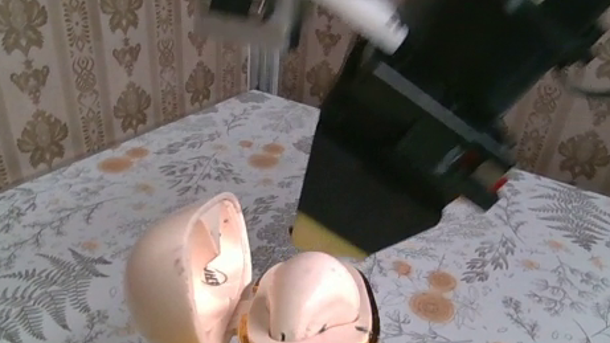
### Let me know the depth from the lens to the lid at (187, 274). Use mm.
71 mm

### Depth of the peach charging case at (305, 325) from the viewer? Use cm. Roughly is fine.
7 cm

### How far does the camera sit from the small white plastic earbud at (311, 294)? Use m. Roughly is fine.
0.08 m

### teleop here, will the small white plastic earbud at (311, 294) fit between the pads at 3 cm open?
yep

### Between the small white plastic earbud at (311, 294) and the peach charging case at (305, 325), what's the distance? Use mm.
4 mm

